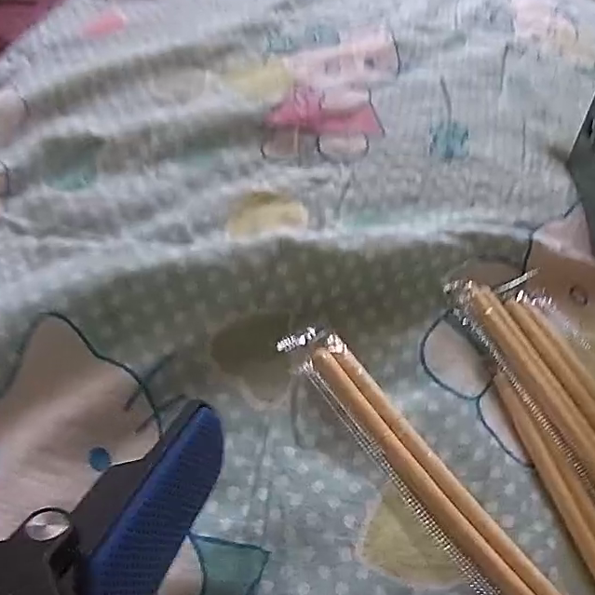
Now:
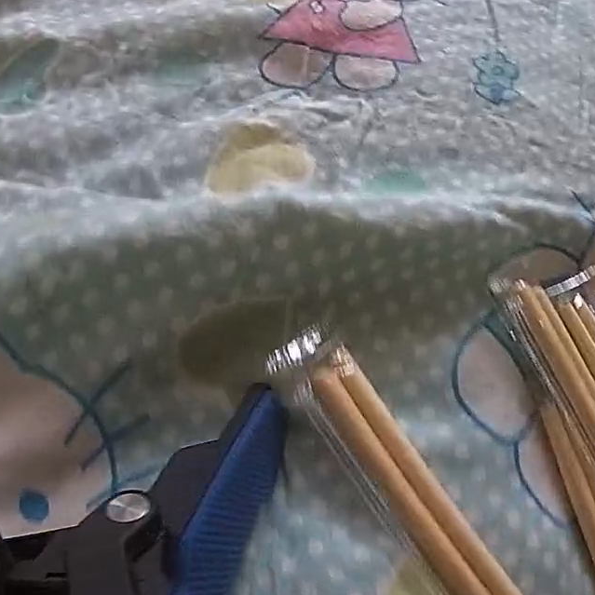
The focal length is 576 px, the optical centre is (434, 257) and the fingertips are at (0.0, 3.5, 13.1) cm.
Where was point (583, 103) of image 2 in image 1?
[526, 151]
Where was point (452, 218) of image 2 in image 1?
[409, 243]
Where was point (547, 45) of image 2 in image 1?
[493, 109]
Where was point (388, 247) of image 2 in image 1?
[363, 267]
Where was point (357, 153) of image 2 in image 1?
[339, 205]
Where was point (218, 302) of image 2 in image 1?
[239, 312]
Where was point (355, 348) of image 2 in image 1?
[346, 340]
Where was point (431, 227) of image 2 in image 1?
[393, 251]
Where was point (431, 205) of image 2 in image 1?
[392, 235]
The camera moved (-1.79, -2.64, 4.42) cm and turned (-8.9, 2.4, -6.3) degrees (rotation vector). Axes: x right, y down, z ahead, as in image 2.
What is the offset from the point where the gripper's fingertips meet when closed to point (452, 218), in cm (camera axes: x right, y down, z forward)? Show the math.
Match in image 1: (409, 243)
Lens distortion: small
Without the rotation = (409, 243) rotated by (8.9, -2.4, 6.3) degrees = (391, 148)
Parallax in y = 148 - 218 = -70 px
Pixels from centre = 148 - 257 = -109 px
Depth = (focal length * move down - pixels from centre * move ahead) / parallax = (576 * (-2.64) - (-109) * 4.42) / (-70) = (-1520.64 - (-481.78)) / (-70) = -1038.86 / (-70) = 14.8 cm
Right of the camera = (x - centre x) * depth / focal length = (452 - 434) * 14.8 / 576 = 0.5 cm
Down from the camera = (y - centre y) * depth / focal length = (218 - 257) * 14.8 / 576 = -1.0 cm
From the fingertips = (right, down, depth) - fingertips = (0.5, -1.0, 14.8) - (0.0, 3.5, 13.1) = (0.5, -4.5, 1.7) cm
Would the fingertips close on that exact spot? no
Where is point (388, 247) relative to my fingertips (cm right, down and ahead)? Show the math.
Match in image 1: (363, 267)
Lens distortion: small
Without the rotation = (363, 267) rotated by (8.9, -2.4, 6.3) degrees = (342, 168)
Parallax in y = 168 - 247 = -79 px
Pixels from centre = 168 - 257 = -89 px
Depth = (focal length * move down - pixels from centre * move ahead) / parallax = (576 * (-2.64) - (-89) * 4.42) / (-79) = (-1520.64 - (-393.38)) / (-79) = -1127.26 / (-79) = 14.3 cm
Right of the camera = (x - centre x) * depth / focal length = (388 - 434) * 14.3 / 576 = -1.1 cm
Down from the camera = (y - centre y) * depth / focal length = (247 - 257) * 14.3 / 576 = -0.2 cm
From the fingertips = (right, down, depth) - fingertips = (-1.1, -0.2, 14.3) - (0.0, 3.5, 13.1) = (-1.1, -3.7, 1.2) cm
Would the fingertips close on that exact spot? no
